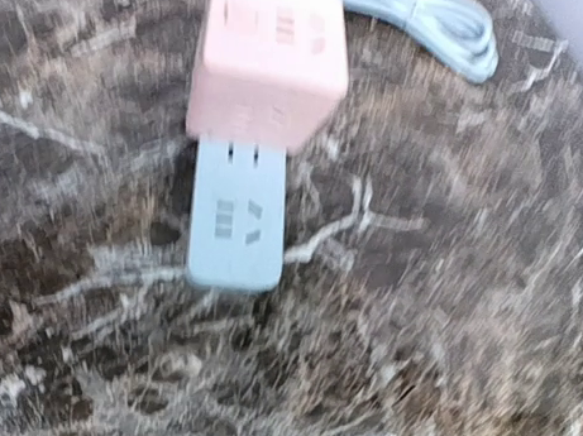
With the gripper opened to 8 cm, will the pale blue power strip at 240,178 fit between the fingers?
yes
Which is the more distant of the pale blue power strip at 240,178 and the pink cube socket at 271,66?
pale blue power strip
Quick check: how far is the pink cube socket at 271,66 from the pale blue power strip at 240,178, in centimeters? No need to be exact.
6
